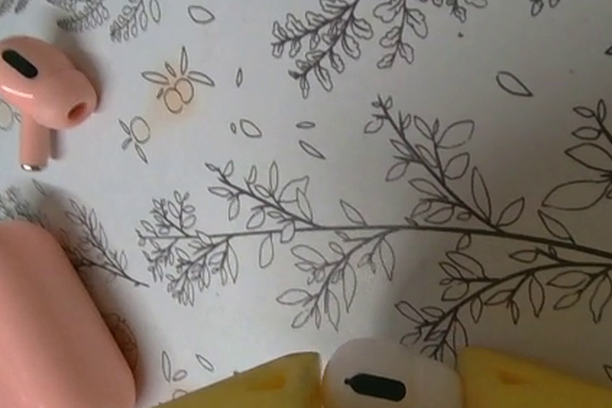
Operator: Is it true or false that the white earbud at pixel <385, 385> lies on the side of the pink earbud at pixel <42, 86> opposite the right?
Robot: false
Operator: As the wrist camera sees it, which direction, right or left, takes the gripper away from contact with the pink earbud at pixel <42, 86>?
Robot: right
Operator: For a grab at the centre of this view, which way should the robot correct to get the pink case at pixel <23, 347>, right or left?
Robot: left
